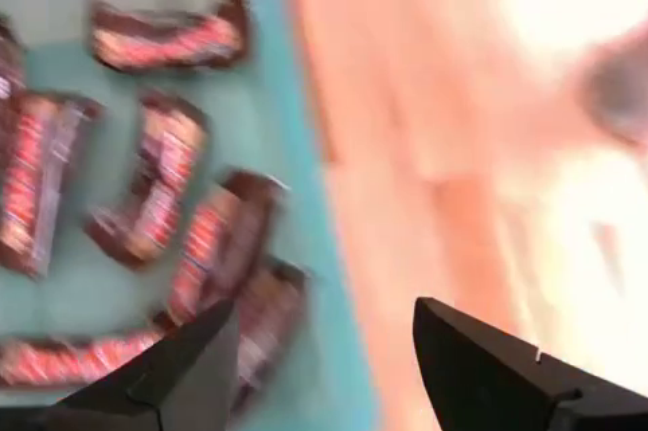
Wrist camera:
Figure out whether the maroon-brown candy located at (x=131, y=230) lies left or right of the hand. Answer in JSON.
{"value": "left"}
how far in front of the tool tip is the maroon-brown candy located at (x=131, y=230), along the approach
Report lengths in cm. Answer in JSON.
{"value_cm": 10.8}
